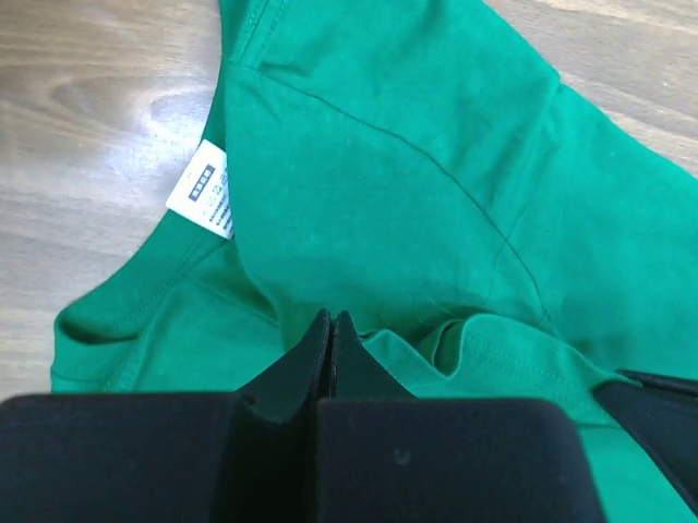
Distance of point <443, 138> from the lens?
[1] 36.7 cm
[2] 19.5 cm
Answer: [2] 19.5 cm
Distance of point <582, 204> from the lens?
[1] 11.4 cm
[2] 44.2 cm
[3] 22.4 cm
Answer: [3] 22.4 cm
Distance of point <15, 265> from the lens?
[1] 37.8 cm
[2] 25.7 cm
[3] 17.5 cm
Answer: [3] 17.5 cm
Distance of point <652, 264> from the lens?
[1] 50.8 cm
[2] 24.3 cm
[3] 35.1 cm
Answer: [2] 24.3 cm
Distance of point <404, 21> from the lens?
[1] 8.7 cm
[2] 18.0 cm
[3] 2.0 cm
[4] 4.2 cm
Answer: [2] 18.0 cm
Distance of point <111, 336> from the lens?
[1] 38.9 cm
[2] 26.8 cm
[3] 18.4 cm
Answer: [3] 18.4 cm
